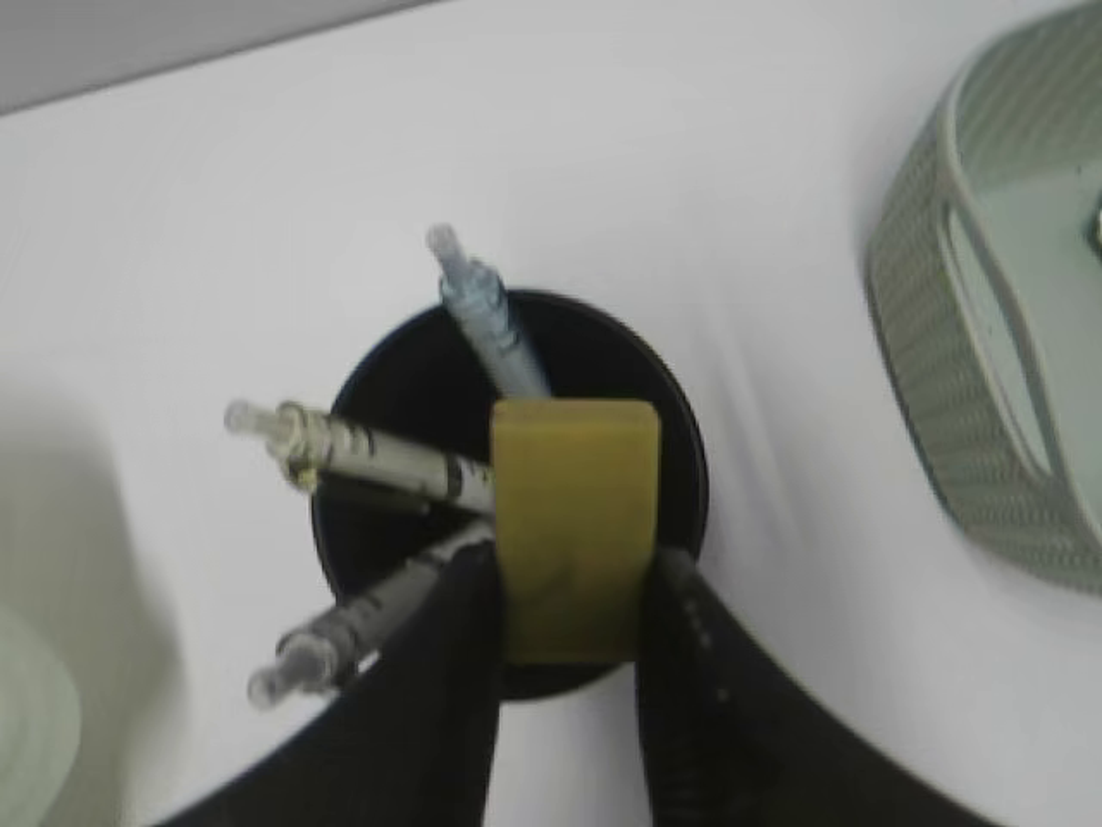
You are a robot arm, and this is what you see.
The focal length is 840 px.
Query: The camera defines the axes x forward, y right, z down. What's the position of the yellow eraser relative to it in centimetres?
Result: (11.2, 0.3, 1.1)
